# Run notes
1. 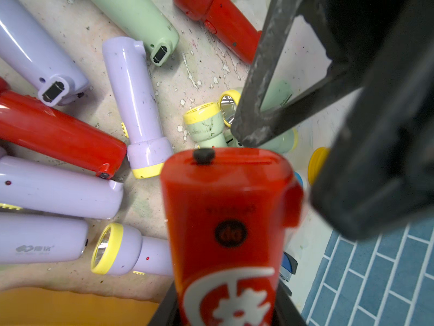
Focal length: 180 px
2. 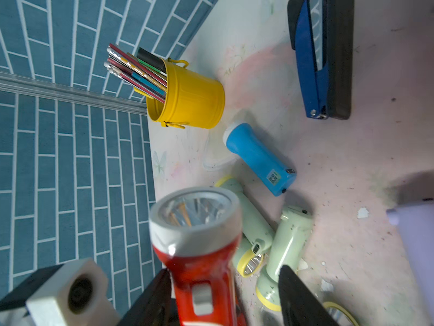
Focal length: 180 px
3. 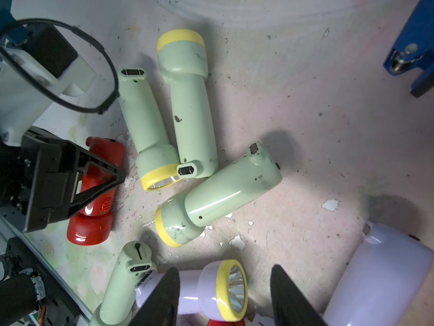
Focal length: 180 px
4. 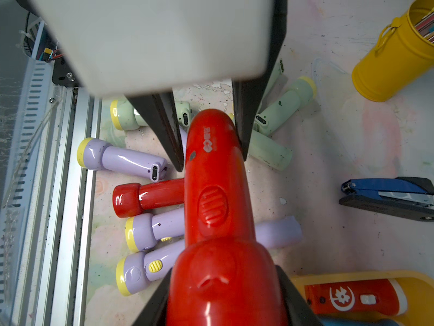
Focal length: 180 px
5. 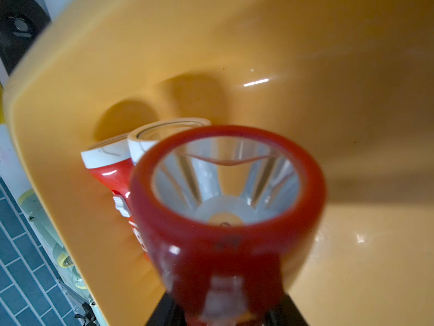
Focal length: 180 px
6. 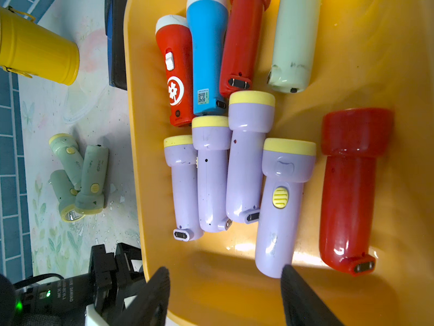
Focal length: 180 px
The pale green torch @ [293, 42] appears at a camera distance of sixteen centimetres.
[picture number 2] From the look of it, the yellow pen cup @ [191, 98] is thirty-one centimetres from the camera.
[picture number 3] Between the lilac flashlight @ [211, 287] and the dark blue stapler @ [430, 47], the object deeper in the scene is the lilac flashlight.
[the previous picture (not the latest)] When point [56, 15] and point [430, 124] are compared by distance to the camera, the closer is point [430, 124].
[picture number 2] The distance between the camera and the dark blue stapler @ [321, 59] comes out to nineteen centimetres.
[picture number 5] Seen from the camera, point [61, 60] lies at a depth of seven centimetres.
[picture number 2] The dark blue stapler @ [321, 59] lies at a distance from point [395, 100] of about eight centimetres.
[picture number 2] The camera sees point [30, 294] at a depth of ten centimetres.
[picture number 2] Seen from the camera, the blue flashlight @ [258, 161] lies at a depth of twenty-five centimetres.
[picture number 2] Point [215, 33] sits thirty-eight centimetres from the camera.
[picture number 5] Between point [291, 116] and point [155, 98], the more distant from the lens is point [155, 98].
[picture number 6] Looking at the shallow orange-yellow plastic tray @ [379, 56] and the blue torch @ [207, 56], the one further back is the blue torch.
